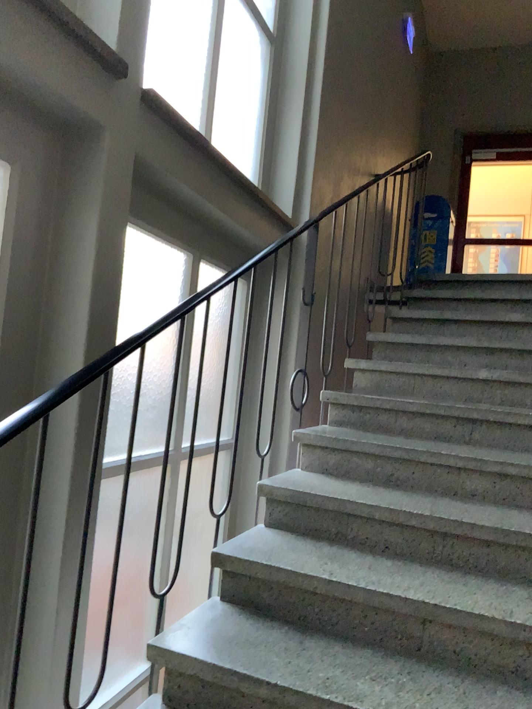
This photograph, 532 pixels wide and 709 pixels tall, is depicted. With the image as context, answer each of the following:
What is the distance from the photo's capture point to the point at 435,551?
188 cm

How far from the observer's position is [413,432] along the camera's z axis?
8.30 feet

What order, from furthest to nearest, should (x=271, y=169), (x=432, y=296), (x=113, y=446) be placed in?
(x=432, y=296), (x=271, y=169), (x=113, y=446)

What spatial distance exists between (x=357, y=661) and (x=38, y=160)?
1565 millimetres

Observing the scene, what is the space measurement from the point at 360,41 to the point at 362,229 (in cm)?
191

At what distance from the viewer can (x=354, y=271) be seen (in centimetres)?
313

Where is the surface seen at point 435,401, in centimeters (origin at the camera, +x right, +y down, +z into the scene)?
(77, 25, 268)

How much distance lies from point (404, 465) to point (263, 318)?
2.56 feet

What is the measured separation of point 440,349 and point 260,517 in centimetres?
130

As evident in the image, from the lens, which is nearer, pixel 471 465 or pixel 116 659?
pixel 116 659

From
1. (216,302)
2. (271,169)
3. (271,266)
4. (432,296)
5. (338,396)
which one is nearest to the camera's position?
(216,302)

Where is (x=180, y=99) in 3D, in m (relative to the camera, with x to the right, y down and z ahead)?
(-0.35, -1.03, 2.48)

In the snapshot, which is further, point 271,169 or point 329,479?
point 271,169

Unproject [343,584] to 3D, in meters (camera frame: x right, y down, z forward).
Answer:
(0.22, 0.67, 1.66)

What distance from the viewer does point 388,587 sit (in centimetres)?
164

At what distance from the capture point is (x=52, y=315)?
1.62 meters

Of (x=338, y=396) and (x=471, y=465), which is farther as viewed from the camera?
(x=338, y=396)

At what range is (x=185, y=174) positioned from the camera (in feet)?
6.74

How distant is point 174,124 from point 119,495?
118 cm

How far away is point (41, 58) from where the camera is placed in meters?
1.38

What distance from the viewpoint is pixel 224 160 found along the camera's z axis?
7.57 feet

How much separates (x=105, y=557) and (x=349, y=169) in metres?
3.35

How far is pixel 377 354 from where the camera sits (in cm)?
317
